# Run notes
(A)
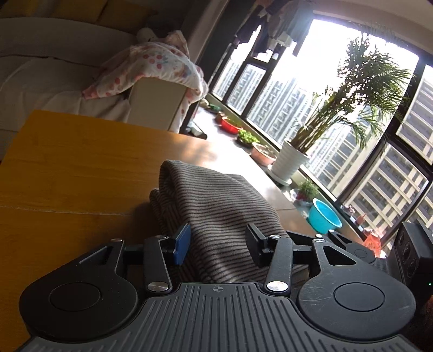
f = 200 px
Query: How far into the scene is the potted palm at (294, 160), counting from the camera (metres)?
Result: 1.92m
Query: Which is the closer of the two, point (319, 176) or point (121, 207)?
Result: Point (121, 207)
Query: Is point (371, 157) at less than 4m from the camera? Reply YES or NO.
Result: YES
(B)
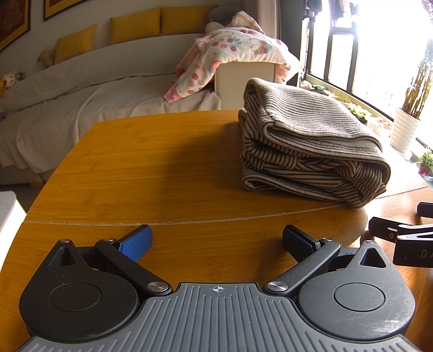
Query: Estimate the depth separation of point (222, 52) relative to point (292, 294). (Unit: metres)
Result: 0.53m
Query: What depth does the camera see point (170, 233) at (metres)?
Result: 0.16m
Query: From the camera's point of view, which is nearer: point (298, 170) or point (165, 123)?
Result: Point (298, 170)
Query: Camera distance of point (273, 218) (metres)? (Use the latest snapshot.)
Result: 0.17m
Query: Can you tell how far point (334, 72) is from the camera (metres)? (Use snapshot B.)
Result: 2.55m
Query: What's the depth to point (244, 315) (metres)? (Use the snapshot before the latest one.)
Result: 0.05m
